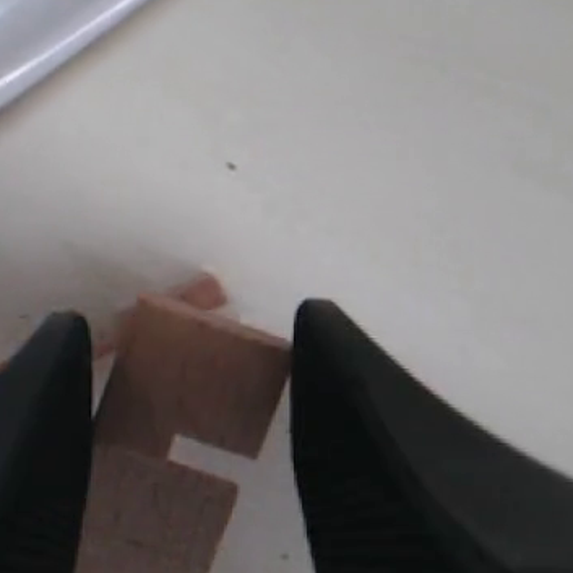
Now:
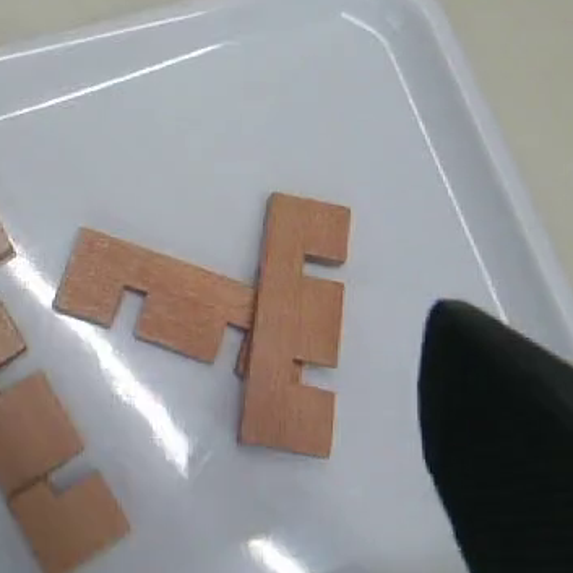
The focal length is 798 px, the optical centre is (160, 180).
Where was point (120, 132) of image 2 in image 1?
out of view
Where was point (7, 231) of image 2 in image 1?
out of view
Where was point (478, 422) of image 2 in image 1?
on the gripper
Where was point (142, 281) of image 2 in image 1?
out of view
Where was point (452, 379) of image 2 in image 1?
on the gripper
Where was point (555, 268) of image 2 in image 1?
out of view
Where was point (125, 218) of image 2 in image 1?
out of view
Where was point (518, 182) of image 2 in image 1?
out of view
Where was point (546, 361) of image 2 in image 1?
on the gripper
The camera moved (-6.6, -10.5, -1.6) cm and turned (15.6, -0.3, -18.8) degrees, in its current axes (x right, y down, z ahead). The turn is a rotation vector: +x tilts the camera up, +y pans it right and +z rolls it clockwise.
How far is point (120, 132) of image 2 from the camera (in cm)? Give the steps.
Match in image 1: out of view, so can't triangulate
Depth ~ 25.7 cm
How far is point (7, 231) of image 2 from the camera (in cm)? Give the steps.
Match in image 1: out of view, so can't triangulate
Depth ~ 24.3 cm
